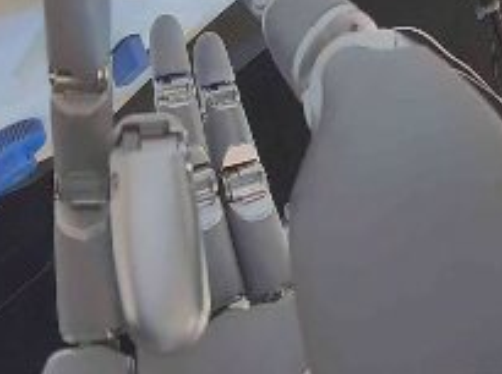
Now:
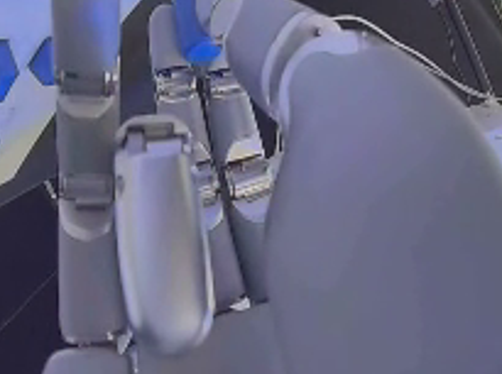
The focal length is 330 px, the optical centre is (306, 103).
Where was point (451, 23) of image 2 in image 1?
[496, 37]
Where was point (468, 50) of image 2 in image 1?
out of view
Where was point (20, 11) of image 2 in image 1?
[154, 13]
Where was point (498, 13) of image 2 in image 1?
out of view
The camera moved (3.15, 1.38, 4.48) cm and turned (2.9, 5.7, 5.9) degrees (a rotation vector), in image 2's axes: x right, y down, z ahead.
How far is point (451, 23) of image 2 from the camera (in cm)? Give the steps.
Same point in image 1: (496, 37)
Lens distortion: too large to triangulate
Depth ≈ 62.8 cm
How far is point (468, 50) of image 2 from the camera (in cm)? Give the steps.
Same point in image 1: out of view, so can't triangulate
Depth ≈ 61.4 cm
